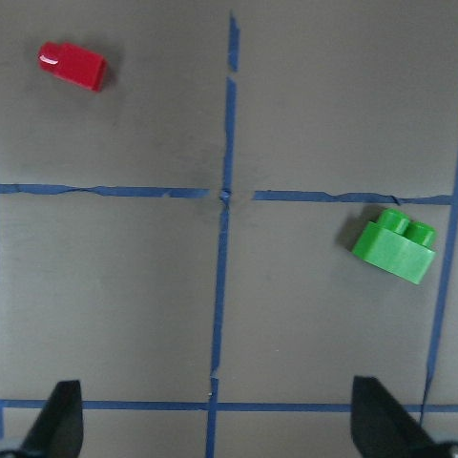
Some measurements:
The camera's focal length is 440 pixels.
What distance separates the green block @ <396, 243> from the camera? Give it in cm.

approx. 43.1 cm

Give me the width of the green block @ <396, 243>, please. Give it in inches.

approx. 2.7 in

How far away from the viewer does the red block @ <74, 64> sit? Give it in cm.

approx. 39.5 cm

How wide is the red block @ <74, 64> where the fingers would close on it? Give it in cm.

approx. 3.1 cm

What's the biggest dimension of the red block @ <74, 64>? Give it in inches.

approx. 2.4 in

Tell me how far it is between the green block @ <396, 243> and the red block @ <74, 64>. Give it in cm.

approx. 34.6 cm

